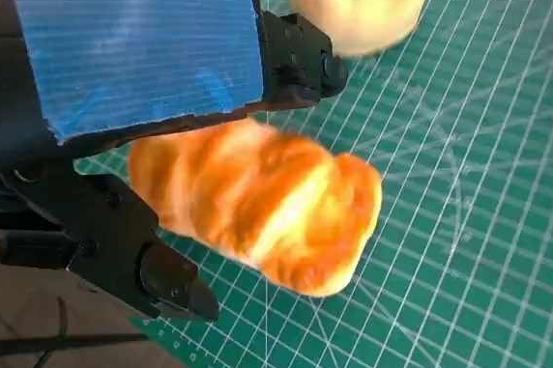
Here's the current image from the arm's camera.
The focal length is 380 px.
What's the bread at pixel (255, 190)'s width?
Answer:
approx. 0.057 m
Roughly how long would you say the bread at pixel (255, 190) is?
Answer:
approx. 0.104 m
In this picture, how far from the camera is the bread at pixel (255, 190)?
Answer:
approx. 0.145 m
